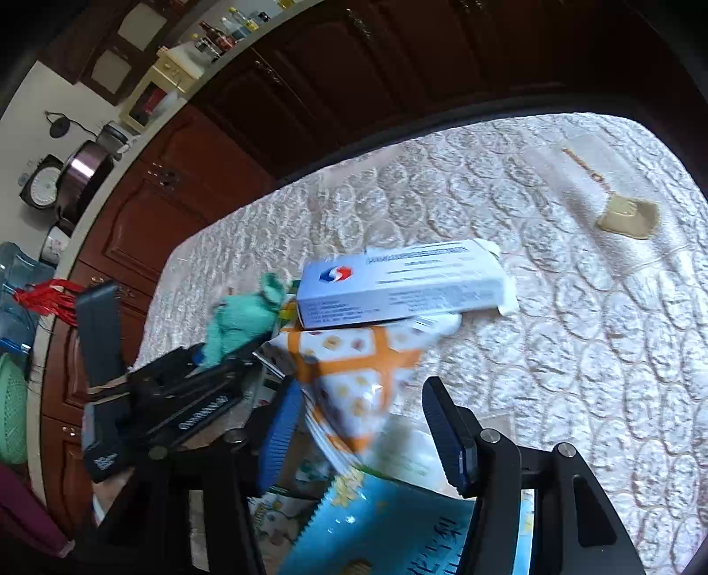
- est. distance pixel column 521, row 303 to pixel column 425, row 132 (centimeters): 121.0
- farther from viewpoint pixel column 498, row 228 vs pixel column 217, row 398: pixel column 498, row 228
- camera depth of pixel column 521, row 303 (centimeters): 13.7
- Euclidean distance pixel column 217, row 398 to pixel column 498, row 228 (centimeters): 20.3
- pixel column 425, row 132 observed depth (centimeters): 100.7
